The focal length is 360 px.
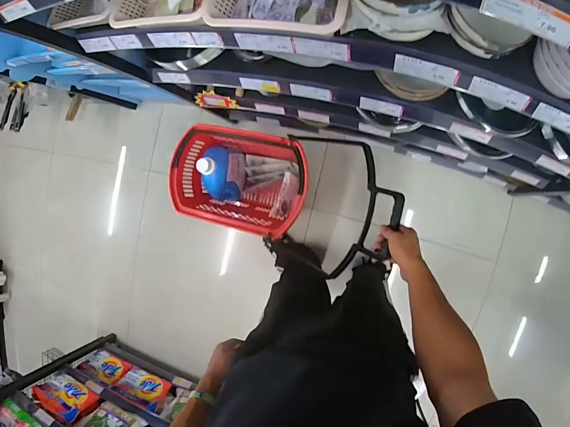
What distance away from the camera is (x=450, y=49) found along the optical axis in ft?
1.358

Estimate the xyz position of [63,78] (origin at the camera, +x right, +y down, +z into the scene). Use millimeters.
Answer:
(-812, -534, 1072)

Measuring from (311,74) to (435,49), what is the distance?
337 millimetres

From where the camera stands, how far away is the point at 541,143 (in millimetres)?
623

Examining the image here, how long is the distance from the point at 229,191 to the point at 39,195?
5.099 feet

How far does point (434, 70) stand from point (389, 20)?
0.392ft

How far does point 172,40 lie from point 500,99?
1.750 ft

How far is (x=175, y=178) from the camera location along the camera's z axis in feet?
3.944

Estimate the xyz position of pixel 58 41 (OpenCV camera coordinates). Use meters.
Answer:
(-0.487, -0.401, 0.599)

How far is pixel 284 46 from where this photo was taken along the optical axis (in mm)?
502

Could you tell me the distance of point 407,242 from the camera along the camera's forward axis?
0.613 meters

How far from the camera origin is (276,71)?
2.483 ft

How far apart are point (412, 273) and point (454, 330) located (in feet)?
0.499

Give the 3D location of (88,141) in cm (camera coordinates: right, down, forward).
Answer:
(-109.4, -43.8, 175.7)

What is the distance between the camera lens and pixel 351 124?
1.049 meters

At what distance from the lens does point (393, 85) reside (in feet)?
2.078

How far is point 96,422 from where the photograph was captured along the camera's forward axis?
1112 millimetres
